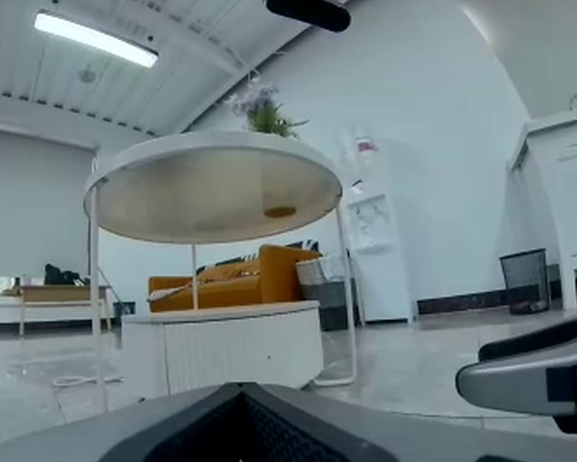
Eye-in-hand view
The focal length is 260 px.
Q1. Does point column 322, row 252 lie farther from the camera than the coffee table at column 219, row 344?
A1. Yep.

